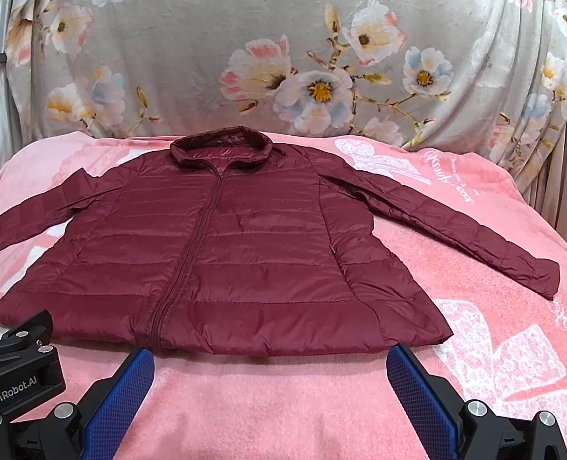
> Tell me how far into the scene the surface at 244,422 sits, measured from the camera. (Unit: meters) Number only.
0.221
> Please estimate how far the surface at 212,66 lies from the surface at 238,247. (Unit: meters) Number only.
0.505
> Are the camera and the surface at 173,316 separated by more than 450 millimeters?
no
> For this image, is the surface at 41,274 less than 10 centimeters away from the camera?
no
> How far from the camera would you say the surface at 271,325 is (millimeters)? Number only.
281
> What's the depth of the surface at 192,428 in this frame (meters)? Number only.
0.210
